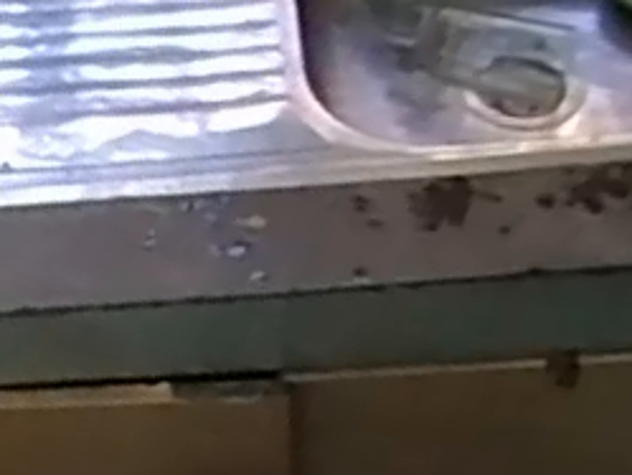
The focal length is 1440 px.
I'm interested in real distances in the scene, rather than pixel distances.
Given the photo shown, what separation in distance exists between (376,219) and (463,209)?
62mm

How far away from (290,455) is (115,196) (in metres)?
0.254

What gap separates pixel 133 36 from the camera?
118.8cm

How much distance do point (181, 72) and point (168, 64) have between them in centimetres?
1.4

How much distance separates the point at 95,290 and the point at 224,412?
0.165 m

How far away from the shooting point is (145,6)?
121.3 centimetres

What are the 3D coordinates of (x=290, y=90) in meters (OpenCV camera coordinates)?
(-0.020, -0.116, 1.133)

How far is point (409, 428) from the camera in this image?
113.6cm

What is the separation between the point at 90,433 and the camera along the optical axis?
3.575ft

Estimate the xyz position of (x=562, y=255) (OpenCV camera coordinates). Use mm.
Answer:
(167, 12, 1000)

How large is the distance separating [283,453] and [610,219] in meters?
0.315

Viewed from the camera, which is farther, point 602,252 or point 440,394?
point 440,394

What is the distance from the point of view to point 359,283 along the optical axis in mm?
986

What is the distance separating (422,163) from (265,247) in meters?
0.144

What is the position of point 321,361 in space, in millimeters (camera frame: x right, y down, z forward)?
(3, 89, 1049)

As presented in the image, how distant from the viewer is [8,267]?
3.236ft

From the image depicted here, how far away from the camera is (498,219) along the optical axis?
1.031 m

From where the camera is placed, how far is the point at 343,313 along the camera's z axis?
100.5 cm

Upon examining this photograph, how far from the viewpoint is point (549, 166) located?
3.484 feet
